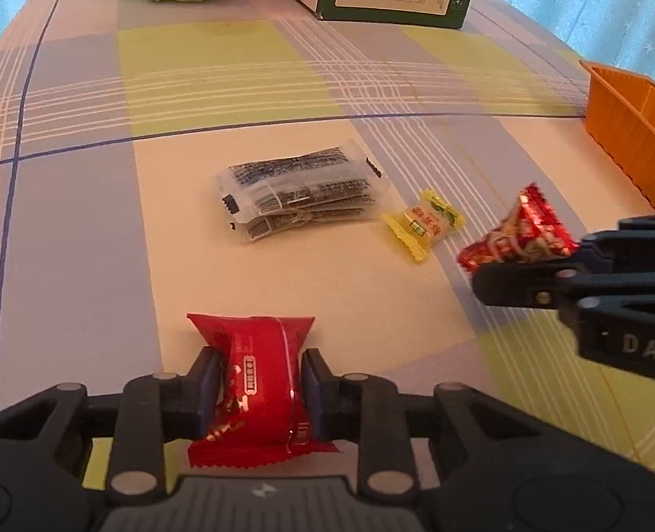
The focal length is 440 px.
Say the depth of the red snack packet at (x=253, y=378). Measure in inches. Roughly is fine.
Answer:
5in
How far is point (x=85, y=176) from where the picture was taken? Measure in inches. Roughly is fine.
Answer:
8in
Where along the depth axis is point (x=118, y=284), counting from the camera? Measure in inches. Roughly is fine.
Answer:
7in
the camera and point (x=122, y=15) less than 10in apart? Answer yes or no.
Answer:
No
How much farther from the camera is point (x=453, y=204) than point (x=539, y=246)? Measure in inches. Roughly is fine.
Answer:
4in
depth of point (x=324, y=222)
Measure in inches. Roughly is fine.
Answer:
9in
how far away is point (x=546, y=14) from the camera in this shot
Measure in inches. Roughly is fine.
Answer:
30in
